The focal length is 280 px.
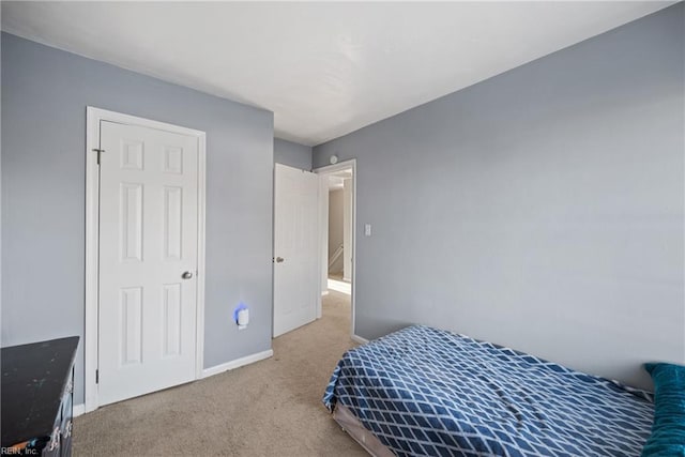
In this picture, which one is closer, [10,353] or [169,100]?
[10,353]

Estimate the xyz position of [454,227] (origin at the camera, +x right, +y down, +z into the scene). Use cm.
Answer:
(95, -1, 237)

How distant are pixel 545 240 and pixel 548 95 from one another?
970 mm

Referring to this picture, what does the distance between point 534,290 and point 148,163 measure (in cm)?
298

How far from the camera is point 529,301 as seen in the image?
1.95 metres

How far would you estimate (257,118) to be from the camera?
273 centimetres

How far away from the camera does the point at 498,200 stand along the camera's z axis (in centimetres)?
211

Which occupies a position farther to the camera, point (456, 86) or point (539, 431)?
point (456, 86)

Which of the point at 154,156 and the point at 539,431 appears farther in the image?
the point at 154,156

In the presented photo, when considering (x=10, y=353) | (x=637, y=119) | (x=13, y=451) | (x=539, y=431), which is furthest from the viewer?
(x=637, y=119)

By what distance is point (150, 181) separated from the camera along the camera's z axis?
214cm

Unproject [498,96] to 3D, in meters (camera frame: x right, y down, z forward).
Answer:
(1.18, -1.00, 2.11)

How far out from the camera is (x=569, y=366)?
178 cm

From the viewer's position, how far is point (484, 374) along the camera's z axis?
1.72 m

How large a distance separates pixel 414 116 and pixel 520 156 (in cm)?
107

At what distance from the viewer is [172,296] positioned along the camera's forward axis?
2.26 meters

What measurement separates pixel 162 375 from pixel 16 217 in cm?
145

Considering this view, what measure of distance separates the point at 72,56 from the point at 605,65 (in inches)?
134

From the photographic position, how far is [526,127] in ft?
6.45

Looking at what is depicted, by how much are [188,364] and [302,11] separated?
8.79ft

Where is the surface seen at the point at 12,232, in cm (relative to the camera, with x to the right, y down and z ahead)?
(-200, 3, 169)

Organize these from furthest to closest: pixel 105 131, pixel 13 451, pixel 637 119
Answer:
pixel 105 131 → pixel 637 119 → pixel 13 451

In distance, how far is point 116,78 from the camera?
2.02m
